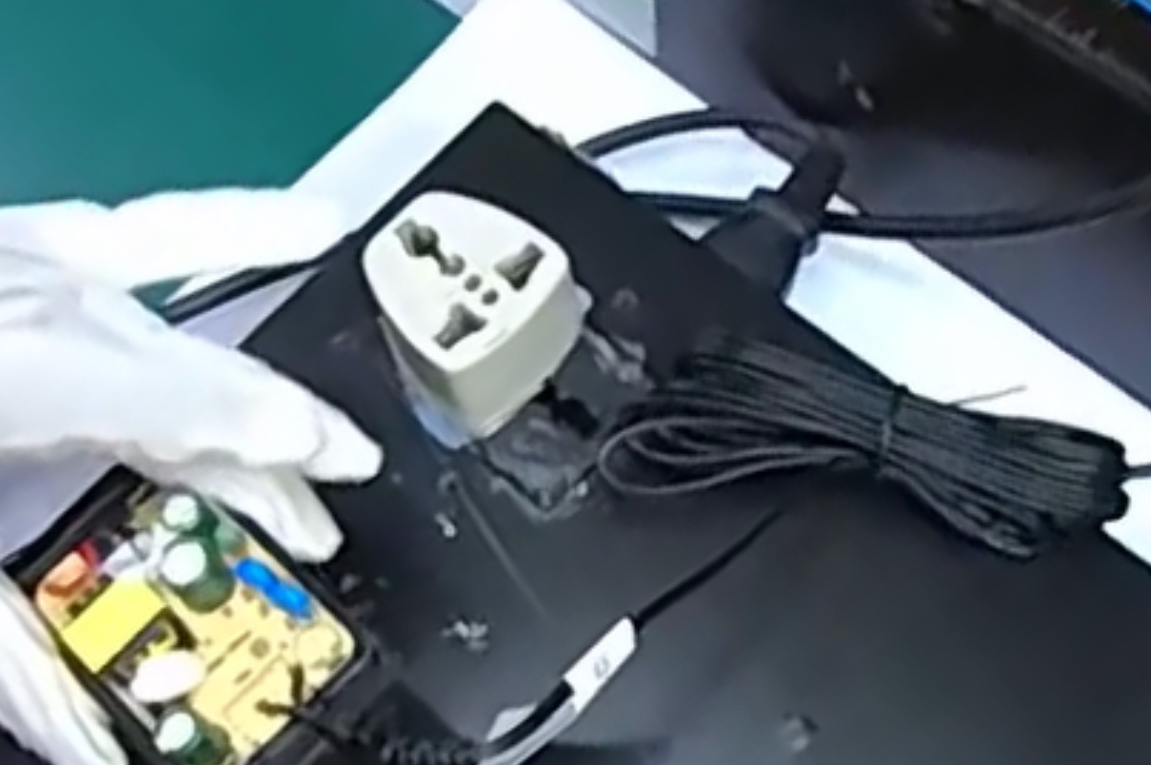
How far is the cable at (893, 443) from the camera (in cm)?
33.6
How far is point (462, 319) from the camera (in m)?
0.332
